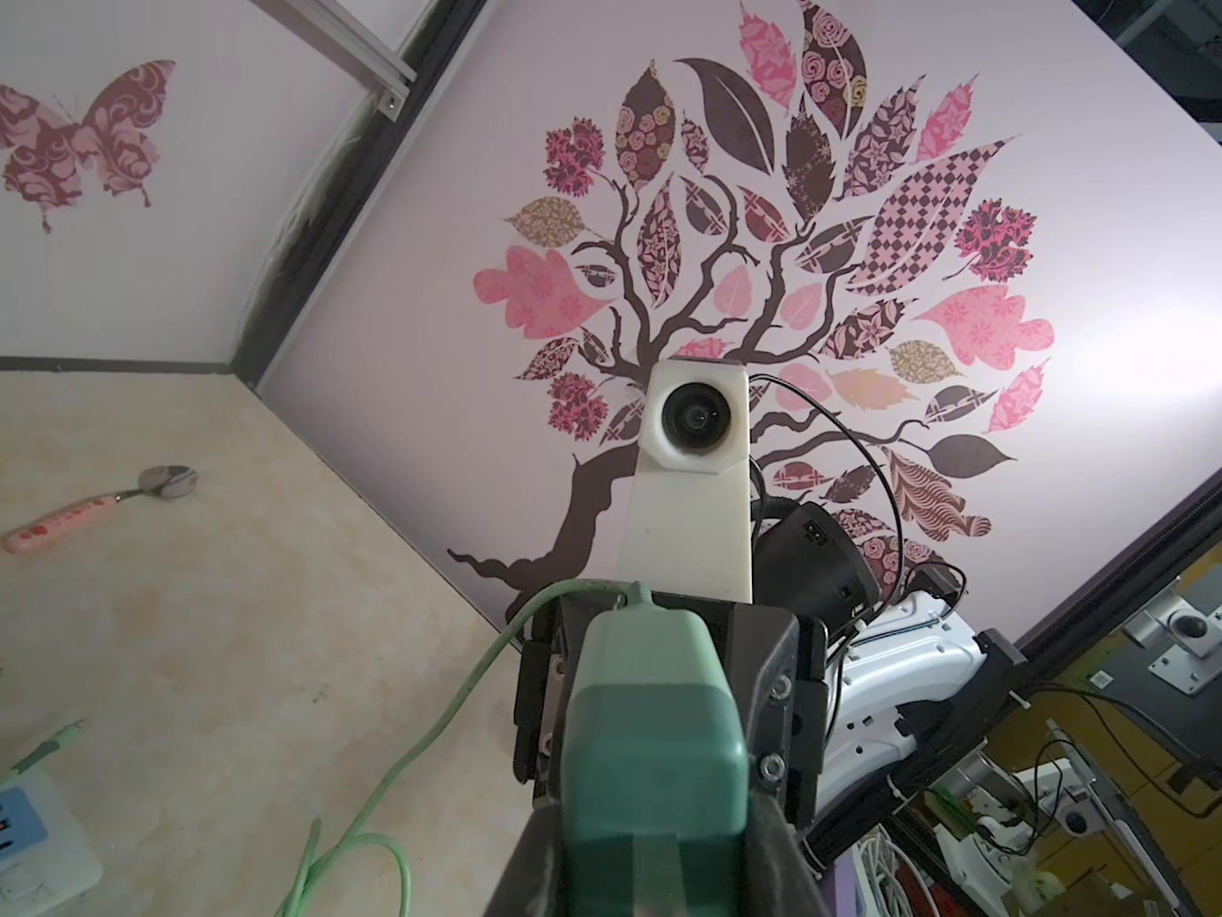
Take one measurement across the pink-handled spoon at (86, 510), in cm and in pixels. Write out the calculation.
Real size ~ 16.9 cm
Edges: (3, 540), (195, 471)
Size in pixels = sqrt((195 - 3)**2 + (540 - 471)**2) = 204 px
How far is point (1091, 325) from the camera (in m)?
0.694
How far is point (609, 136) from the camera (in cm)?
75.5
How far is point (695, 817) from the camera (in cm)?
8.3
